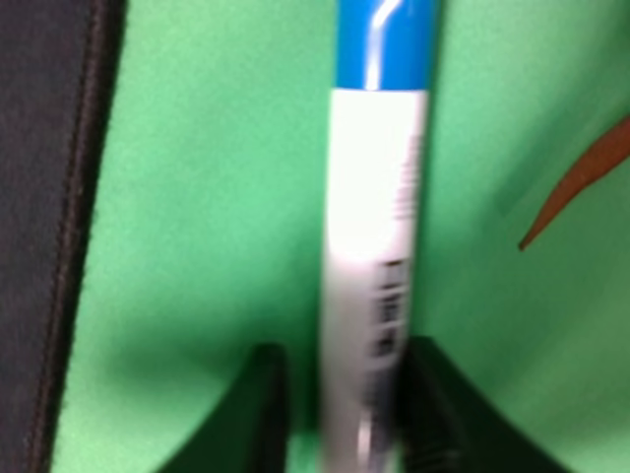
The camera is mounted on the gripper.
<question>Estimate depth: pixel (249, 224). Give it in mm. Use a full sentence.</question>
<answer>Looking through the camera, pixel (249, 224) is about 111 mm away.</answer>
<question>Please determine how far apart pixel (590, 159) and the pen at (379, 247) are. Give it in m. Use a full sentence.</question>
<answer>Pixel (590, 159) and the pen at (379, 247) are 0.044 m apart.</answer>
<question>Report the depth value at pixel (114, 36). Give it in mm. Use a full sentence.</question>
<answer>Relative to the camera, pixel (114, 36) sits at a depth of 99 mm.</answer>
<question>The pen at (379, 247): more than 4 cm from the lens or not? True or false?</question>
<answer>true</answer>
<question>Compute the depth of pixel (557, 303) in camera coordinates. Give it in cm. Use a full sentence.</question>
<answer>Measured from the camera, pixel (557, 303) is 11.9 cm away.</answer>
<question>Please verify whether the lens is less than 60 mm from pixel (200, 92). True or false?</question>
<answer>false</answer>
